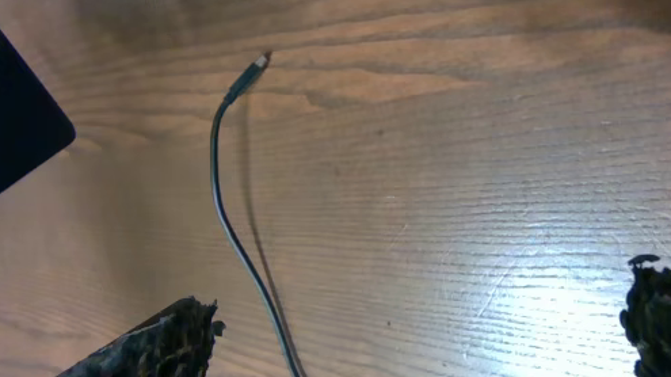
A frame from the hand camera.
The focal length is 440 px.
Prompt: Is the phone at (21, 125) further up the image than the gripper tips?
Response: Yes

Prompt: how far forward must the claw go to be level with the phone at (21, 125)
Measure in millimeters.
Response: 130 millimeters

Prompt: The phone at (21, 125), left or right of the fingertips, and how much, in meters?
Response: Left: 0.19 meters

